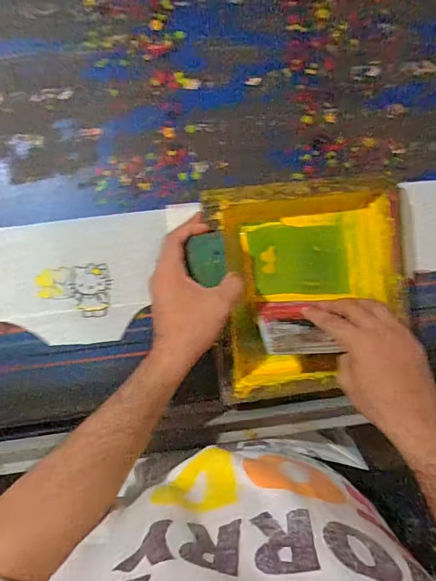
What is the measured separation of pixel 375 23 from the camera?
0.535 m

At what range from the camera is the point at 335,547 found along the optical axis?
0.965 feet

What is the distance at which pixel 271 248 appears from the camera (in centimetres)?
52.6

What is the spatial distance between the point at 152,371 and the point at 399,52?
0.509 meters

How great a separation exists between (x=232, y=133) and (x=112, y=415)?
1.195 ft

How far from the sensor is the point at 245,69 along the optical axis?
521mm

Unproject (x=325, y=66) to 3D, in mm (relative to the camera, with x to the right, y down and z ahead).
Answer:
(137, -287, 529)

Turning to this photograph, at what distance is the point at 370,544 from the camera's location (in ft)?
1.035

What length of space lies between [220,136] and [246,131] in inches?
1.34

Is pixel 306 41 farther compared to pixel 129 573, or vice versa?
pixel 306 41

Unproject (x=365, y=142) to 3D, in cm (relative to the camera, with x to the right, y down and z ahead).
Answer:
(19.2, -19.2, 53.8)

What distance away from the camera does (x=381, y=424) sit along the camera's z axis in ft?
1.268

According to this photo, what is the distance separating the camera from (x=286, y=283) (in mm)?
533

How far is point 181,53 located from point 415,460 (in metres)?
0.519

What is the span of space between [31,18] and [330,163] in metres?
0.408

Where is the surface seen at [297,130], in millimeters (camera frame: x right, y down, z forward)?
(102, -206, 531)

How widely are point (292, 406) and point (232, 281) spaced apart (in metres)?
0.186

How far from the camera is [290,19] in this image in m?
0.522

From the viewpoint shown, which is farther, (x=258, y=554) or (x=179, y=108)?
(x=179, y=108)

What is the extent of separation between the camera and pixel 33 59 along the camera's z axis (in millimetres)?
504

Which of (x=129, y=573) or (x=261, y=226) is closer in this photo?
(x=129, y=573)
